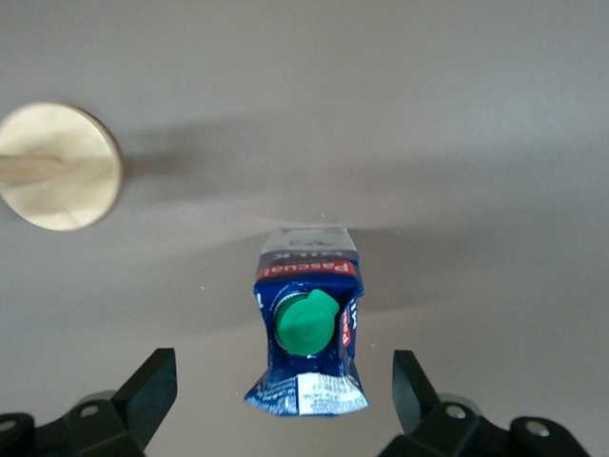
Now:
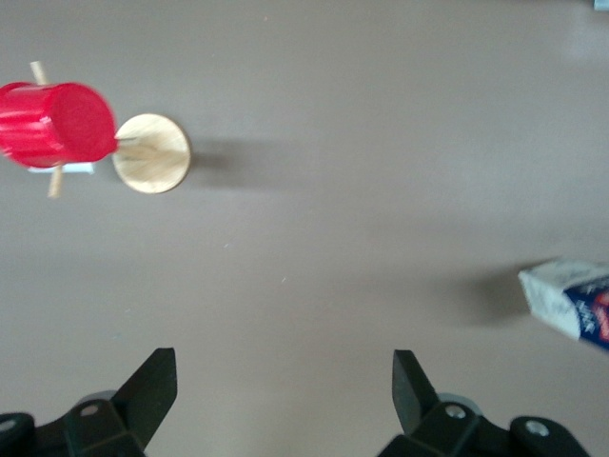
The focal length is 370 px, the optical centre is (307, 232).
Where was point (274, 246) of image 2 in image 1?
hidden
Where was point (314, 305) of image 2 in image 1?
hidden
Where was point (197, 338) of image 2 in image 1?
[188, 425]
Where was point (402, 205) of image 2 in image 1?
[458, 181]
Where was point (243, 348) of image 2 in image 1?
[256, 427]
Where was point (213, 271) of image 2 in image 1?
[192, 328]
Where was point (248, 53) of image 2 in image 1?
out of view
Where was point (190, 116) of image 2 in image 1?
[107, 99]
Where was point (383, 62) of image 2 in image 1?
out of view
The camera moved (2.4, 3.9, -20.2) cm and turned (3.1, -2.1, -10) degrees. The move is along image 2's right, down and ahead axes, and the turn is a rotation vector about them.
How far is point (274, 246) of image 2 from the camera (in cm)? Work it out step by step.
Match in image 1: hidden, so can't triangulate
Depth by eye ≈ 58.9 cm
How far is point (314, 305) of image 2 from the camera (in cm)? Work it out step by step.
Match in image 1: hidden, so can't triangulate
Depth by eye ≈ 59.6 cm
